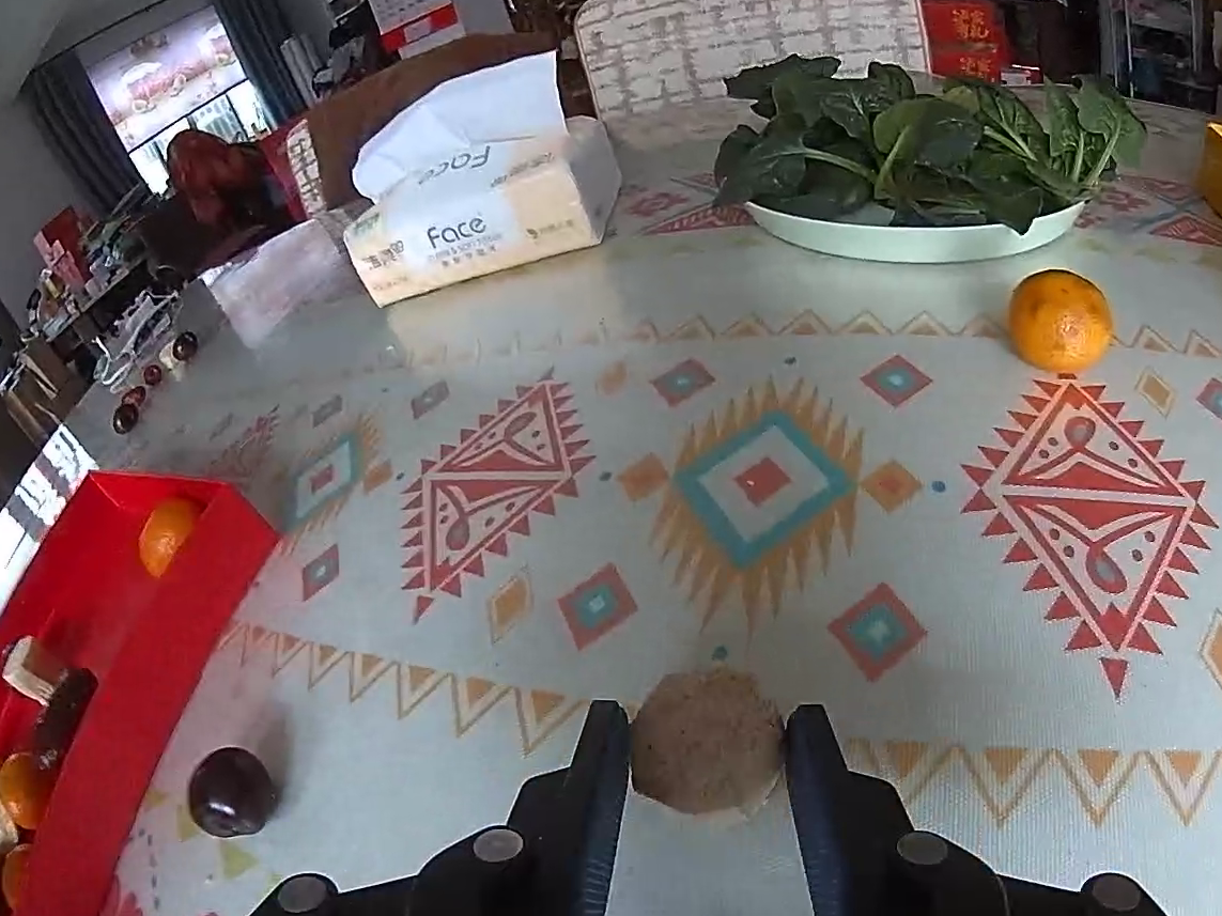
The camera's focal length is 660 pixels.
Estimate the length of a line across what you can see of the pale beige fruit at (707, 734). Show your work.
Physical size ≈ 2.9 cm
Opposite edges: (707, 667), (707, 816)
Size in the image = 816 - 667 = 149 px
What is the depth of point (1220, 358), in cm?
17.1
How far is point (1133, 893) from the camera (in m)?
0.063
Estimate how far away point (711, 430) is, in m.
0.200
